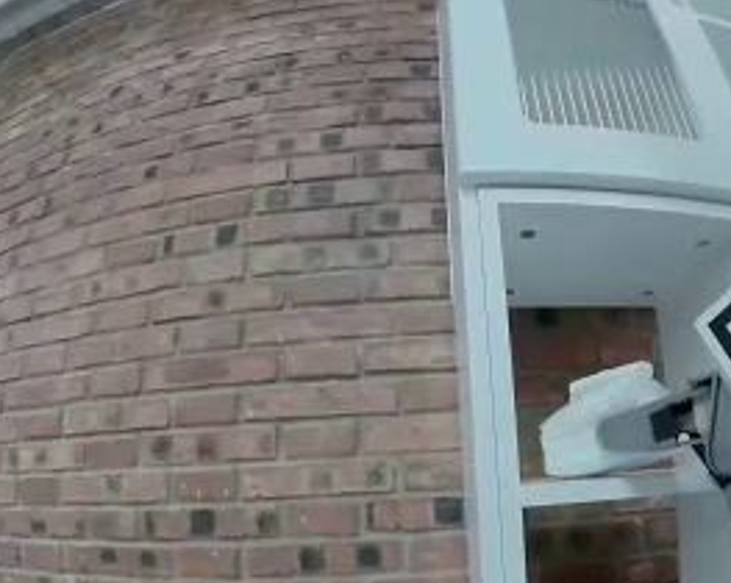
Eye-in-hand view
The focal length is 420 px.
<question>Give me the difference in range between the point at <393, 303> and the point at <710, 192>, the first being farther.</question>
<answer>by 0.339 meters</answer>
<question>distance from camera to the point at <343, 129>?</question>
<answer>About 0.814 meters.</answer>
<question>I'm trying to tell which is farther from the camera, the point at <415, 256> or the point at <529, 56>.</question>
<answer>The point at <415, 256> is more distant.</answer>
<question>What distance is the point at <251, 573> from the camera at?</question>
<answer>0.524 meters.</answer>
